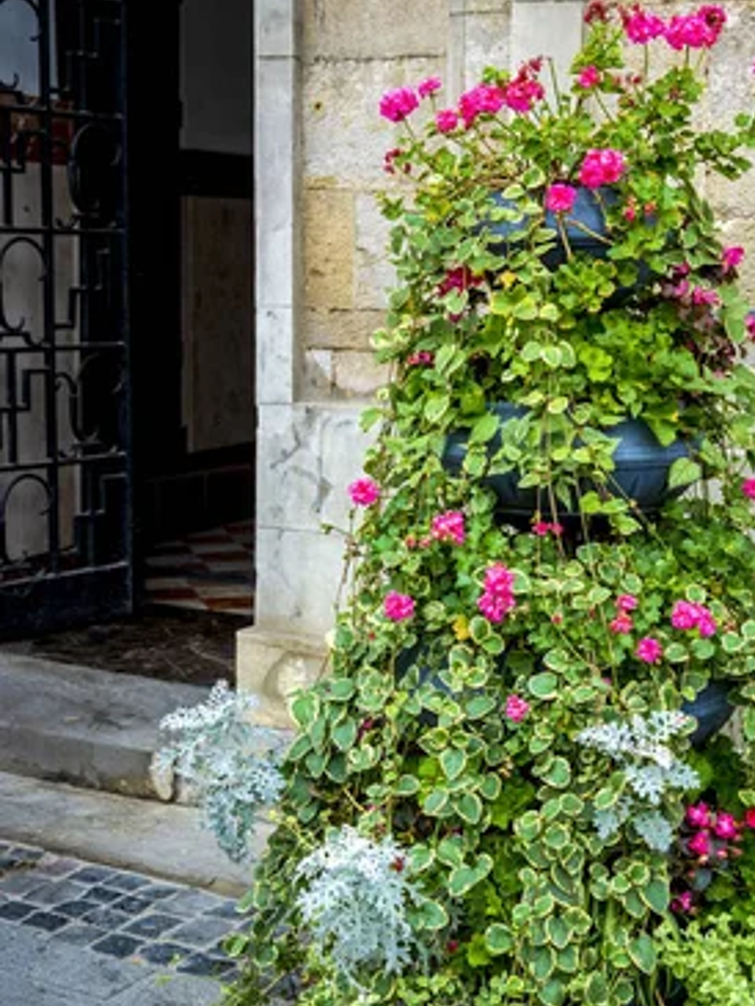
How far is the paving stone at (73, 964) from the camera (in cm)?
458.2
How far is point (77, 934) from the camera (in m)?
4.793
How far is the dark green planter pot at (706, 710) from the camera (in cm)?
374.0
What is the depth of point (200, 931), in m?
4.830
